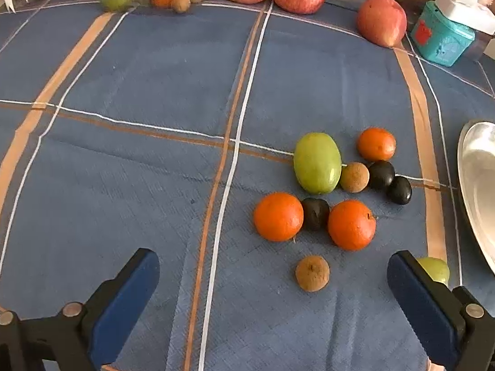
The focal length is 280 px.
Which one is less deep in the scene, the teal box or the green mango seen at <318, 162>?
[a] the green mango
[b] the teal box
=> a
Find the true width of the green mango seen at <318, 162>.
[a] 3.8 centimetres
[b] 5.8 centimetres
=> a
I'm curious how wide the orange seen at <278, 217> is.
[a] 7.7 centimetres
[b] 3.6 centimetres
=> b
What's the z-distance of the orange seen at <278, 217> from the camera?
[a] 11.8 centimetres
[b] 18.9 centimetres
=> b
